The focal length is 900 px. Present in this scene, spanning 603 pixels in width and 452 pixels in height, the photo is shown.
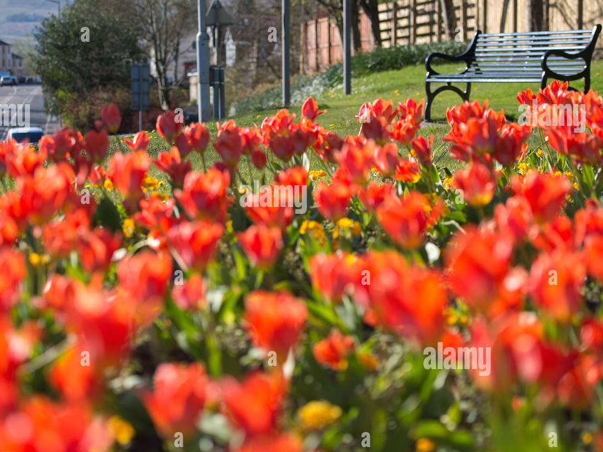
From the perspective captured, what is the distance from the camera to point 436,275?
238cm

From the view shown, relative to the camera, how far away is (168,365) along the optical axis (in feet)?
4.50

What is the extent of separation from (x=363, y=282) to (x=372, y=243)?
120 cm

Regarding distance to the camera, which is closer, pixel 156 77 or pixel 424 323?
pixel 424 323

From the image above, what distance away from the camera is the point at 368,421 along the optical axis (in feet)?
5.84

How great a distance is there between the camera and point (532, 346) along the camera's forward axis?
1285mm

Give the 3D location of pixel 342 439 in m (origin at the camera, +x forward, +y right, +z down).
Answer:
(1.89, 0.09, 0.45)

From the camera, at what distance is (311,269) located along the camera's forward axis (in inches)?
77.6

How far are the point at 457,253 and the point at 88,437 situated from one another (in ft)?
2.30

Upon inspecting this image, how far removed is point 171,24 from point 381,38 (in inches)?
815

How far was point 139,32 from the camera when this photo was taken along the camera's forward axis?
49469 millimetres

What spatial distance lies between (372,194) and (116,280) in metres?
0.89

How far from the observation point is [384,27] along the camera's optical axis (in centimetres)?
3327

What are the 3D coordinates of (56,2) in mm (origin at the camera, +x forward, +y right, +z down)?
(61197, -16813, -15319)

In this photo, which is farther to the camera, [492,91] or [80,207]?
[492,91]

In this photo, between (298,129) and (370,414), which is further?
(298,129)

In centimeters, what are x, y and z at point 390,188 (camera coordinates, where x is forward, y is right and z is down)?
(268, 26, -11)

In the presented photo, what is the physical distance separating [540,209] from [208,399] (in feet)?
3.33

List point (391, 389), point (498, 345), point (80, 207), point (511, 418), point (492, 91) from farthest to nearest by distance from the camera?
point (492, 91) > point (80, 207) > point (391, 389) > point (511, 418) > point (498, 345)

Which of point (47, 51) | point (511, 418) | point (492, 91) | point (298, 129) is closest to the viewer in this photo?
point (511, 418)

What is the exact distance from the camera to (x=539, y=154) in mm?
5380

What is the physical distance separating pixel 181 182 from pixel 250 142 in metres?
0.35

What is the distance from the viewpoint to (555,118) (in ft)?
13.2
